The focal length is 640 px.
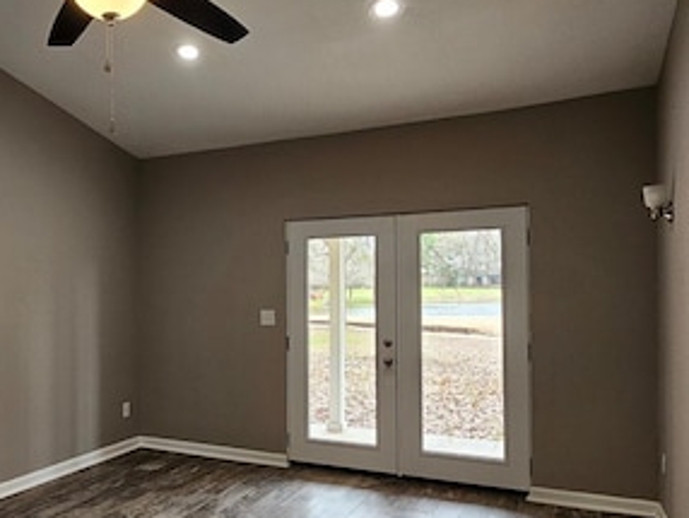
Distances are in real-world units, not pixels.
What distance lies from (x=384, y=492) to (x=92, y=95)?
3640 mm

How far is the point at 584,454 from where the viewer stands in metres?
4.66

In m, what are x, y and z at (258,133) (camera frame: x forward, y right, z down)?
(5.29, -0.75, -1.02)

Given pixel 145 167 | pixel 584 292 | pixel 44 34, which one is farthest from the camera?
pixel 145 167

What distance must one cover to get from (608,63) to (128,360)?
13.9 ft

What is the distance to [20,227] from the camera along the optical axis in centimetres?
432

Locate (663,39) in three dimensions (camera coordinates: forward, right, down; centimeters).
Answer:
(417, 171, -122)

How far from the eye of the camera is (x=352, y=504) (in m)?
4.36

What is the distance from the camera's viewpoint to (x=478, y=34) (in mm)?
4002

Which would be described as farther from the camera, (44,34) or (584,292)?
(584,292)

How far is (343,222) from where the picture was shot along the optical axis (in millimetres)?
5239

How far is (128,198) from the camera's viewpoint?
566cm

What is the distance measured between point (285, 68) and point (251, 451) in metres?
3.11

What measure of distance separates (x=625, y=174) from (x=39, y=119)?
4.11 metres

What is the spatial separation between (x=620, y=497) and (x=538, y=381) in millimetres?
861

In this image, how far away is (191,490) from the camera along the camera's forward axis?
4466 millimetres

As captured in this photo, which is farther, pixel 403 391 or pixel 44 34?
pixel 403 391

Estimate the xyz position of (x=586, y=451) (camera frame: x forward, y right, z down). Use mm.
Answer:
(4659, 1537, 1307)

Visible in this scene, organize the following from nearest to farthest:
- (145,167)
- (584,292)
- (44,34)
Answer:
(44,34), (584,292), (145,167)

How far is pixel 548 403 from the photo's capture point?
4.75 meters

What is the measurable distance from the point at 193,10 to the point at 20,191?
262 cm

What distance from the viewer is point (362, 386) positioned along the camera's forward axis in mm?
5133
